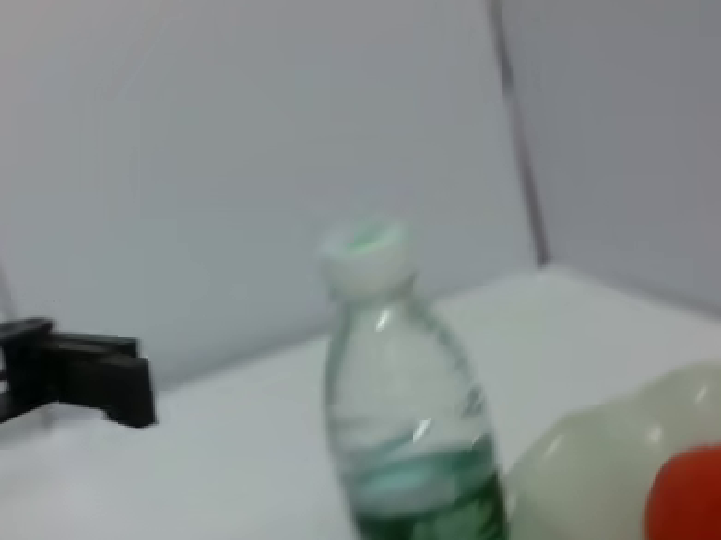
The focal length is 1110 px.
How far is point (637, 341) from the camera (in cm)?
70.5
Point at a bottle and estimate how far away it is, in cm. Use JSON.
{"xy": [412, 446], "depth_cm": 38.8}
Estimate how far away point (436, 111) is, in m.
0.840
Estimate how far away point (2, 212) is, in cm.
77.3
